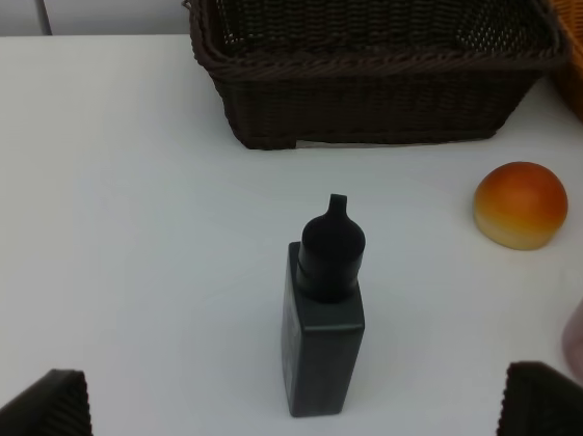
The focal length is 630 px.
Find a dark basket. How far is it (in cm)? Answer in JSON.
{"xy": [338, 61], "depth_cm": 45.2}
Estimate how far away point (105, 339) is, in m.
0.41
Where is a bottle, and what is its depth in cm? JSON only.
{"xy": [324, 316], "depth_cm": 29.5}
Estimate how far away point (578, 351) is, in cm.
39.3
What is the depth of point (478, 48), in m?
0.60
